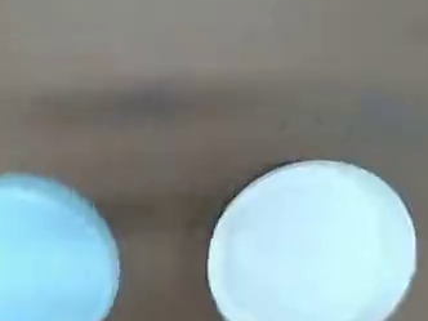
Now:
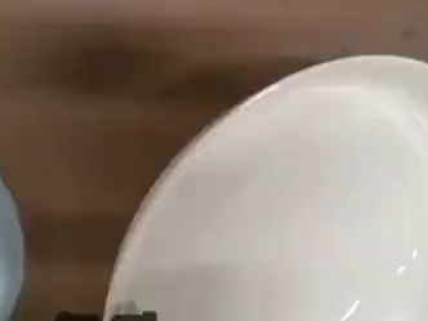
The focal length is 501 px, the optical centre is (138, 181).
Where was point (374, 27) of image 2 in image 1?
[301, 122]
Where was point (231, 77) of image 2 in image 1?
[226, 156]
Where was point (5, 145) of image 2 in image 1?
[104, 205]
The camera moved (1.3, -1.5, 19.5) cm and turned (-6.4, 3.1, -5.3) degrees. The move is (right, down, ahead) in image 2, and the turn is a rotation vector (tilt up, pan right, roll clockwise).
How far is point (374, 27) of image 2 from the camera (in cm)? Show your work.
In image 1: (301, 122)
Lens distortion: small
With the camera's turn undone = (301, 122) rotated by (6.4, -3.1, 5.3) degrees = (281, 80)
Parallax in x = 281 - 374 = -93 px
Pixels from centre = 281 - 138 = 143 px
Depth = (focal length · move right - pixels from centre · move ahead) / parallax = (501 · 1.3 - 143 · 19.5) / (-93) = (651.3 - 2788.5) / (-93) = -2137.2 / (-93) = 23.0 cm
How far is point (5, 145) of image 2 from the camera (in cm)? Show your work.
In image 1: (104, 205)
Lens distortion: small
With the camera's turn undone = (104, 205) rotated by (6.4, -3.1, 5.3) degrees = (77, 144)
Parallax in x = 77 - 5 = 72 px
Pixels from centre = 77 - 138 = -61 px
Depth = (focal length · move right - pixels from centre · move ahead) / parallax = (501 · 1.3 - (-61) · 19.5) / 72 = (651.3 - (-1189.5)) / 72 = 1840.8 / 72 = 25.6 cm
